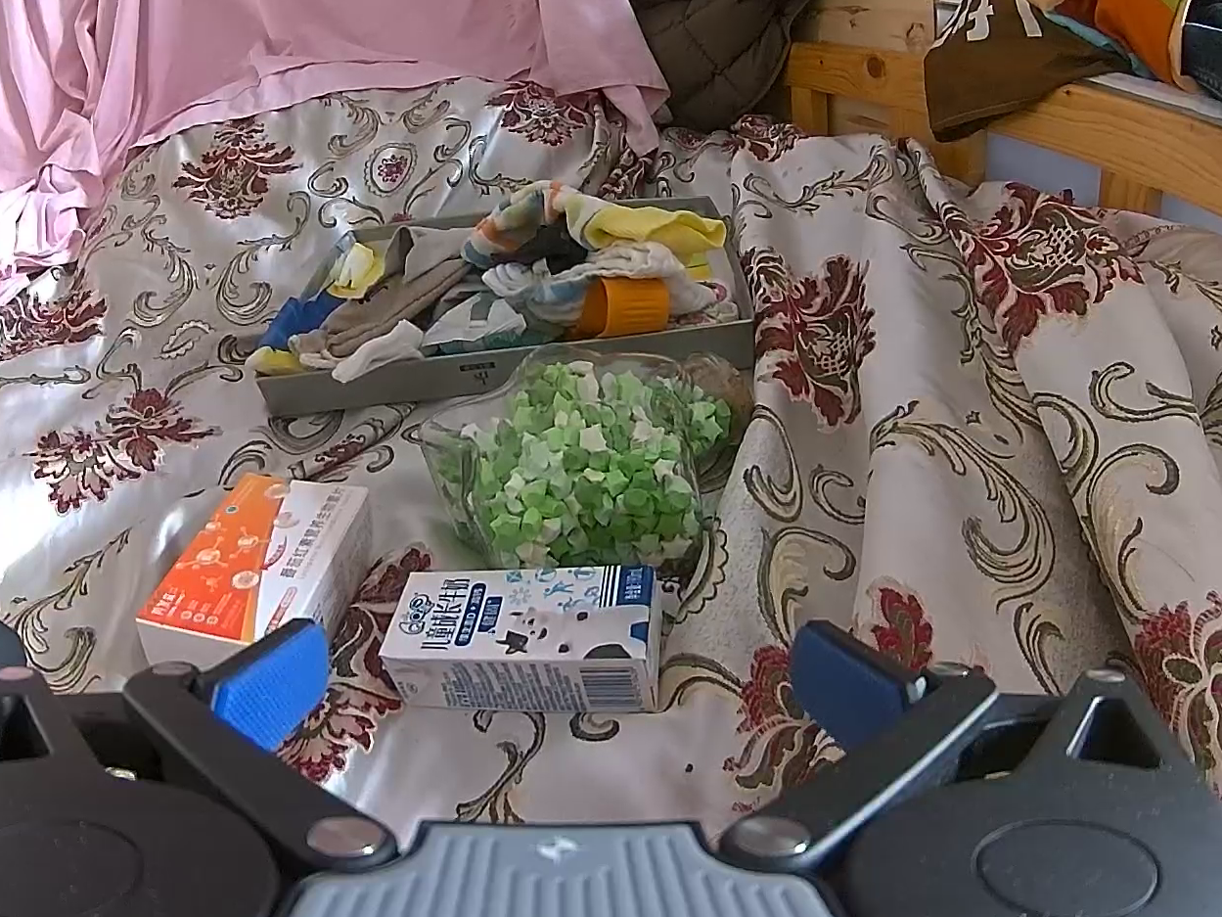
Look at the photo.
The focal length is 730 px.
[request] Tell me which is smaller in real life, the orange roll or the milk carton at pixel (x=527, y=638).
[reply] The orange roll.
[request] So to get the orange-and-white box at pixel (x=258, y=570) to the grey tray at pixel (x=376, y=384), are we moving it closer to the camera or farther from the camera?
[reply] Farther.
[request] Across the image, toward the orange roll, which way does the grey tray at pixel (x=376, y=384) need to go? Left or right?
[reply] Right.
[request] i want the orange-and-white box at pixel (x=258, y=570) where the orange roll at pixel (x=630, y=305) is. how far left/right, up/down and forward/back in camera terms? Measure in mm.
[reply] Right: 182 millimetres, up: 143 millimetres and forward: 118 millimetres.
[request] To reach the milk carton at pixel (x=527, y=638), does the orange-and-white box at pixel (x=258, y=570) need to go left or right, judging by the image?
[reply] Right.
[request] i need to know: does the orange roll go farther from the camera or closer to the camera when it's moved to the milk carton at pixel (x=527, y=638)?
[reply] Closer.
